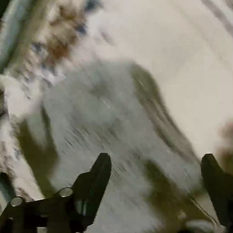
Q1. Depth ordering question: the bedspread at (200,52) in front of point (228,181) relative to the camera?
A1. no

Q2. Is point (86,29) nearer to the camera than point (220,48), or the other way round? Answer in a sentence.
A2. Between point (220,48) and point (86,29), the one that comes first in depth is point (220,48).

Q3. Estimate how far point (212,26) lies from the bedspread at (200,52) in the physical scene. Answer in a sentence.
A3. Taking depth into account, the bedspread at (200,52) and point (212,26) are 0.034m apart.

Q4. What's the as-the-crow-flies distance from point (86,29) to point (228,181)? Answer in a sentence.
A4. In the real scene, point (86,29) and point (228,181) are separated by 0.309m, point to point.

Q5. Please estimate how far point (220,48) lies from point (39,32). Answer in a sentence.
A5. Taking depth into account, point (220,48) and point (39,32) are 0.473m apart.

Q6. What is the distance between point (151,57) and point (178,79), measured point to point? Answer in a sentence.
A6. The 3D distance between point (151,57) and point (178,79) comes to 0.044m.

